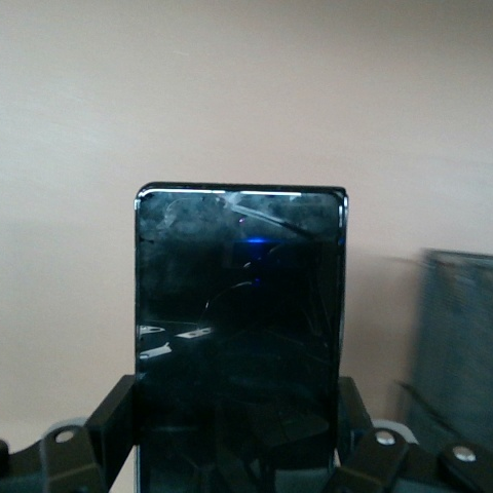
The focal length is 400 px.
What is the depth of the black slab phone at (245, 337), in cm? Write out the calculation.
Actual size: about 7.4 cm
Opposite edges: (136, 337), (341, 337)
Size in the image = 341 - 136 = 205 px
Depth = focal length * actual size / size in the image = 400 * 7.4 / 205 = 14.4 cm
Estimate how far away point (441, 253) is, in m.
0.386
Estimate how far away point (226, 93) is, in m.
0.345
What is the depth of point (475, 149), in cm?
38.3
